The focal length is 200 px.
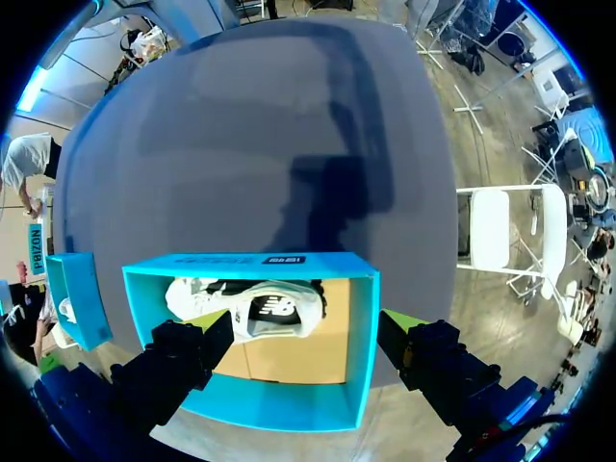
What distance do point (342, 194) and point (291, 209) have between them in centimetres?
9.1

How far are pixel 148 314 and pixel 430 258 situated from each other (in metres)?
0.54

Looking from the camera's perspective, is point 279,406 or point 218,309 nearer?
point 218,309

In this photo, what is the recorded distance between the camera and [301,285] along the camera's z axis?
308 mm

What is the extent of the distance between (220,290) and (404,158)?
0.39 metres

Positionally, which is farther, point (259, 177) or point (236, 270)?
point (259, 177)

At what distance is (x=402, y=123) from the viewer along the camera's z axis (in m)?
0.33

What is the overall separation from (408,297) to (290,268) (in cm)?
26.0

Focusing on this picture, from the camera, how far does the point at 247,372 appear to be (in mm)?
365

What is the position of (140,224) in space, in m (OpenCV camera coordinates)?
(-0.392, -0.026, 0.361)

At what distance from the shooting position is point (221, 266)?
25.0 centimetres

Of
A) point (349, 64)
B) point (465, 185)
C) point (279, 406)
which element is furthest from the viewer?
point (465, 185)

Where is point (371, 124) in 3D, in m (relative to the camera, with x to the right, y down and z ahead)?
(0.123, -0.212, 0.333)

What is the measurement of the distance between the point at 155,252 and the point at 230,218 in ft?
0.69

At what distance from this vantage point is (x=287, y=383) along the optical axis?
14.27 inches

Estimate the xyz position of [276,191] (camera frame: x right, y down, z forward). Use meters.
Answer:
(-0.052, -0.077, 0.346)

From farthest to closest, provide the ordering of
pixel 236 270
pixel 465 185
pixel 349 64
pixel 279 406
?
pixel 465 185
pixel 349 64
pixel 279 406
pixel 236 270

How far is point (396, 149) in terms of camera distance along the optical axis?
33.4 centimetres

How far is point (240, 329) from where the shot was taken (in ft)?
0.78

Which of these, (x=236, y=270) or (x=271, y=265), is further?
(x=271, y=265)

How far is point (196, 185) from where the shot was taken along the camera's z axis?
0.35 meters

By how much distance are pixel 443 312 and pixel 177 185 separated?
0.63 meters

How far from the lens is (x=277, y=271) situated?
22.0 cm
